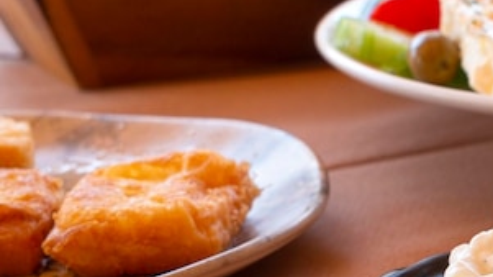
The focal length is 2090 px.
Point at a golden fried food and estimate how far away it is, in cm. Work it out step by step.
Position in the image: (151, 215)
Edges: (43, 245), (256, 186)
Apparent span = sqrt((256 - 43)^2 + (245 - 186)^2) = 221 px
Physical span: about 5.8 cm
Distance from the camera = focal length * physical span / apparent span = 2090 * 5.8 / 221 = 54.9 cm
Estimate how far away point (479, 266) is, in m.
0.493
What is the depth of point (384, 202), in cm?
63.7
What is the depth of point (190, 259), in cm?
54.8
